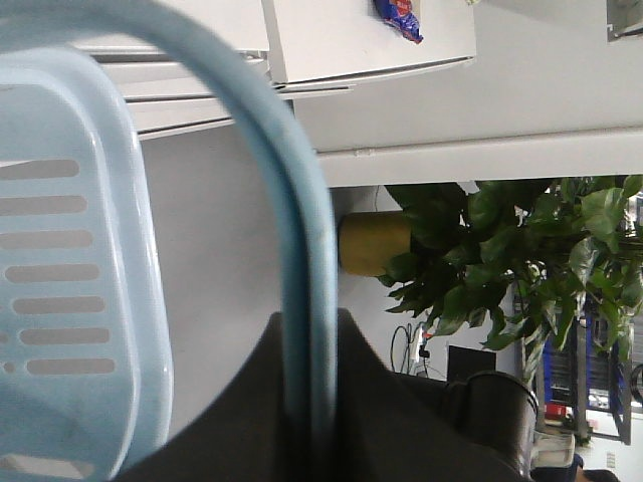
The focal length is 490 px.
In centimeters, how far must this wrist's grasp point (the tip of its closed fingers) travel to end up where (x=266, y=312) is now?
150.2

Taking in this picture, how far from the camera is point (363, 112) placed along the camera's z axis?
1404 mm

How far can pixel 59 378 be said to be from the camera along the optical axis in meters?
0.250

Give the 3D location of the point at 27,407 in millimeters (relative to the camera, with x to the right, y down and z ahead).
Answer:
(-142, 93, 248)

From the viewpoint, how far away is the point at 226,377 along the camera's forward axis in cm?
140.6

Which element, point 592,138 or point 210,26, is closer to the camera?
point 210,26

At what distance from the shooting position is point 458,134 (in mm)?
1294

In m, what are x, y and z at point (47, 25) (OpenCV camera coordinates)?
(-0.050, -0.038, 0.094)

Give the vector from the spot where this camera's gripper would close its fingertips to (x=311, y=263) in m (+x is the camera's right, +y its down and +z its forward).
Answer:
(0.000, -0.023, -0.041)

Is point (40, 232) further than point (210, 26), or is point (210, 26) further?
point (210, 26)

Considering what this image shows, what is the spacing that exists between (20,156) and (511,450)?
0.365 m

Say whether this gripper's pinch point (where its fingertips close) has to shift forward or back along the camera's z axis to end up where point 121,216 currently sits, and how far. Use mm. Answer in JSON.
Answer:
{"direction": "forward", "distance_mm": 118}

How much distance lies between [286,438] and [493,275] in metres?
1.600

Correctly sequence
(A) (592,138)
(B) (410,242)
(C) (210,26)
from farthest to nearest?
(B) (410,242) → (A) (592,138) → (C) (210,26)

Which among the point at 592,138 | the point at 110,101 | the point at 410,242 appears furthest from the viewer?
the point at 410,242

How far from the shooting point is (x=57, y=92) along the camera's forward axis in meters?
0.213

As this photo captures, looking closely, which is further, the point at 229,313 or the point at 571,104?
the point at 229,313

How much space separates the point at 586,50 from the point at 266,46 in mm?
978

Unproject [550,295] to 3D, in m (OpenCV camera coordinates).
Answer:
(0.758, 0.234, 1.563)

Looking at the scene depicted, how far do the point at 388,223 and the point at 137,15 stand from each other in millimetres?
1798

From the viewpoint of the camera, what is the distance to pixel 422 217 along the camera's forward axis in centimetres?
167.0

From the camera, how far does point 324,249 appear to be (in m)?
0.079

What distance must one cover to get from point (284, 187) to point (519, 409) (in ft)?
1.275

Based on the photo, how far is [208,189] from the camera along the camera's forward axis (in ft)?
4.560

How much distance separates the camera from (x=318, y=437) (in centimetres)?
8.4

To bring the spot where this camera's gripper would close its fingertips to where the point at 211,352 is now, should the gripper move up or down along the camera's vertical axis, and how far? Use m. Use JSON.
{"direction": "down", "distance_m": 0.332}

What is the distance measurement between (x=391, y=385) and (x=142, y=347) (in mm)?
204
